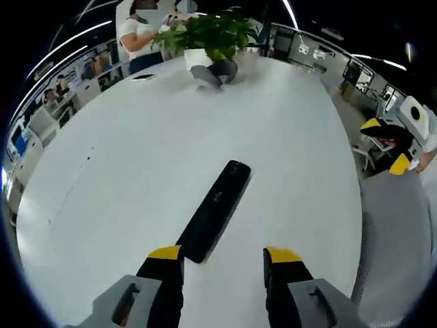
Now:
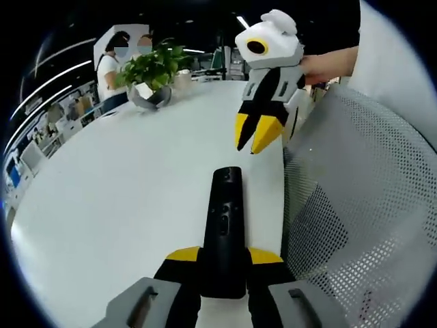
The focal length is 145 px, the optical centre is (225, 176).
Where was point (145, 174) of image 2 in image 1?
[271, 206]
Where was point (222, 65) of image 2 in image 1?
[266, 41]
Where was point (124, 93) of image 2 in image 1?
[157, 55]
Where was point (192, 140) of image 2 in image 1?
[299, 160]
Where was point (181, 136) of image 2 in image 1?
[284, 149]
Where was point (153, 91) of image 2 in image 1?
[212, 62]
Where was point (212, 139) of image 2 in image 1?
[316, 163]
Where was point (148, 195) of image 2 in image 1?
[285, 236]
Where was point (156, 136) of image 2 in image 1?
[250, 138]
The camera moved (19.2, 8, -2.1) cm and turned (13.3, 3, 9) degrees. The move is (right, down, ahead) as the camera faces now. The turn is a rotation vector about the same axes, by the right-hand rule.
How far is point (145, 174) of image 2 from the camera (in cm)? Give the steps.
In image 1: (271, 206)
Lens distortion: too large to triangulate
Depth ≈ 20.5 cm
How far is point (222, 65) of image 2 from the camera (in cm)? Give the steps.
In image 1: (266, 41)
Lens distortion: too large to triangulate
Depth ≈ 126.0 cm
